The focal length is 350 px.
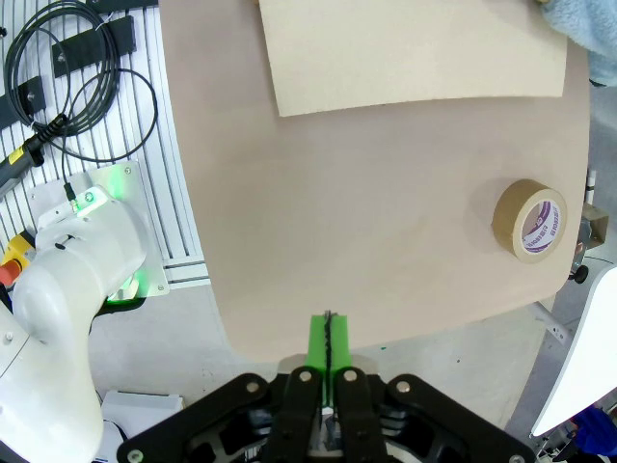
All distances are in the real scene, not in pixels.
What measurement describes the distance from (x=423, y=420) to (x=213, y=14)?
1.271 feet

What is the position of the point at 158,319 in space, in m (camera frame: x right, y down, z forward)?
(-0.691, 0.363, 1.450)

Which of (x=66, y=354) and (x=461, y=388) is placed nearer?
(x=66, y=354)

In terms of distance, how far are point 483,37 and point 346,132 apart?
0.598 feet

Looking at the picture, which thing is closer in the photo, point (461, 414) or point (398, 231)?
point (461, 414)

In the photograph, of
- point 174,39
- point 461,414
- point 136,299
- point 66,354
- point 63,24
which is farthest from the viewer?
point 136,299

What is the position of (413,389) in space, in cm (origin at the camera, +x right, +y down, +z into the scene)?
(3.2, 4.6, 9.7)

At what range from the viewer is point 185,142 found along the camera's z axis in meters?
0.353

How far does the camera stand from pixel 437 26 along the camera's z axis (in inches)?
9.26

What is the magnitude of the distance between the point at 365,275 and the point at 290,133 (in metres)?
0.204

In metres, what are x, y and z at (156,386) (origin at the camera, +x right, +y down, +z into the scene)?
(-0.817, 0.779, 1.605)

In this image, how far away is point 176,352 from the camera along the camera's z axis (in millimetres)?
1532

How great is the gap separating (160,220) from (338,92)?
39.3 centimetres

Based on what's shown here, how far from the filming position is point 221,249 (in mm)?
407

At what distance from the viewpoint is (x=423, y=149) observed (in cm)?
38.7

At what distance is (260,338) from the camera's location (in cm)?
46.5

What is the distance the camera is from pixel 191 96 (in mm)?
335

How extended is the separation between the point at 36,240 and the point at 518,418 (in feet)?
10.546

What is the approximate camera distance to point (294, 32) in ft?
0.761

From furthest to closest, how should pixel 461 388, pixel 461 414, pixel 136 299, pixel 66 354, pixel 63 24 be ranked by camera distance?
1. pixel 461 388
2. pixel 136 299
3. pixel 63 24
4. pixel 66 354
5. pixel 461 414

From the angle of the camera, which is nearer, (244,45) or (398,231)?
(244,45)

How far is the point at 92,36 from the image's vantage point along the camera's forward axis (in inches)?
15.09

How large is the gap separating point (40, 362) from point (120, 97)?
0.396 m
